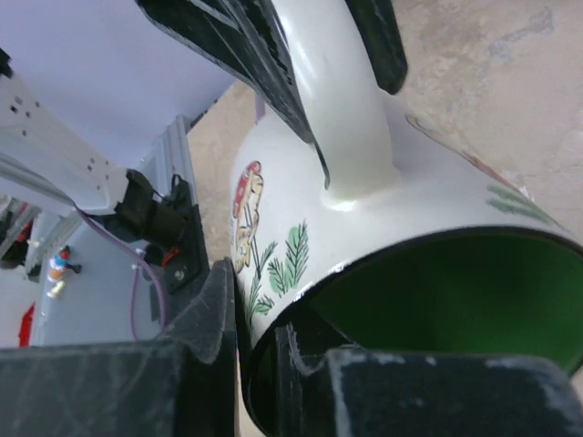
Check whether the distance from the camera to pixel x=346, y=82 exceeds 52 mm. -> Yep
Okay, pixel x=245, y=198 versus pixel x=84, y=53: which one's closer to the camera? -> Pixel x=245, y=198
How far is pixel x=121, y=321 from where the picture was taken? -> Approx. 632 mm
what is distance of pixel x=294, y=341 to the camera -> Approx. 77 mm
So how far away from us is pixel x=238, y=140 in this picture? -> Approx. 626 mm
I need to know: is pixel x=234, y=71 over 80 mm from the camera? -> Yep
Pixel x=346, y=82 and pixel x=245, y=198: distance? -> Approx. 59 mm
